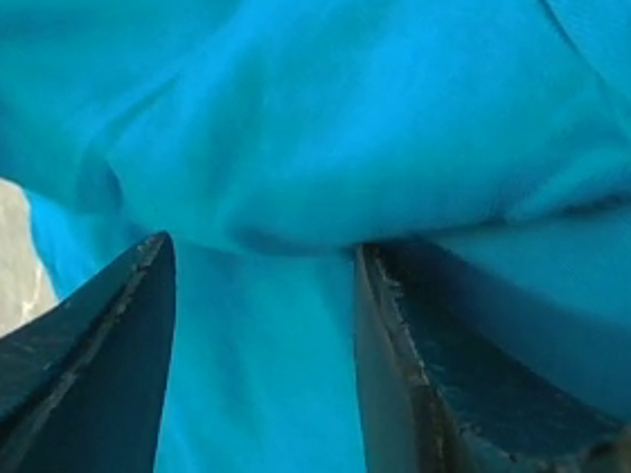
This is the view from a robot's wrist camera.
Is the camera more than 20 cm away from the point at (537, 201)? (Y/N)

N

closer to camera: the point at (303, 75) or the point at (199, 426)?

point at (303, 75)

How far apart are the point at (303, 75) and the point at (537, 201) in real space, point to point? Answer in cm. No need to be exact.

5

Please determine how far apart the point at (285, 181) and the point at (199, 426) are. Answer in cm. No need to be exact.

12

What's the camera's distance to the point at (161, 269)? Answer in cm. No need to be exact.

13

